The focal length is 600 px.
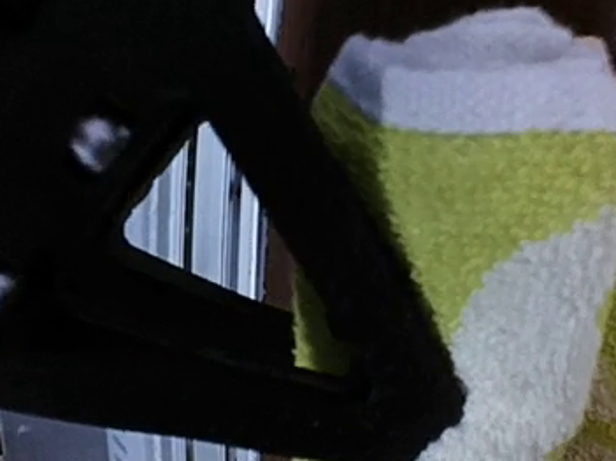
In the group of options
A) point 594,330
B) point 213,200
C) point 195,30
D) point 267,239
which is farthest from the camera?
point 213,200

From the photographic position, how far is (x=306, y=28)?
0.157 meters

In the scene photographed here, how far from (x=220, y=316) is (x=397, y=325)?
3.8 centimetres

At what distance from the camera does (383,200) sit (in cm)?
7.7

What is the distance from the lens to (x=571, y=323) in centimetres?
7.4

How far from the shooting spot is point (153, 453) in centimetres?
24.1

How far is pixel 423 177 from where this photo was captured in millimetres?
75

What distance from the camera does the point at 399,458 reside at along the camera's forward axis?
0.272ft

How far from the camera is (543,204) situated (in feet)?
0.235

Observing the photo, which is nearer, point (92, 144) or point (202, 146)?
point (92, 144)

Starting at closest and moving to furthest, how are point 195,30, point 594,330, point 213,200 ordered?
point 195,30
point 594,330
point 213,200

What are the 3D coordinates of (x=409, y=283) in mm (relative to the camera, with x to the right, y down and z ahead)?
(13, 7, 77)

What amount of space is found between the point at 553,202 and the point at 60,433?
0.390 metres

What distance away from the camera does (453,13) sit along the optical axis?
118 mm

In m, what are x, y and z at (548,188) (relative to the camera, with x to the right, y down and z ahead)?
(0.030, -0.005, 0.071)

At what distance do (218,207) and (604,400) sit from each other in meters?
0.134

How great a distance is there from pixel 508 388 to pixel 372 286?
0.083 ft

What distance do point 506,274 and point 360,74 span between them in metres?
0.033

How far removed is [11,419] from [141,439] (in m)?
0.372

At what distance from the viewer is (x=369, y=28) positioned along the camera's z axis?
13.8cm

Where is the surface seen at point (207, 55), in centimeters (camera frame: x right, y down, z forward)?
(-1.0, -1.7, 5.6)

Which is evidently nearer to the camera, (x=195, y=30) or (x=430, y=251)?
(x=195, y=30)

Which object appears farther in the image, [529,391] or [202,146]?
[202,146]
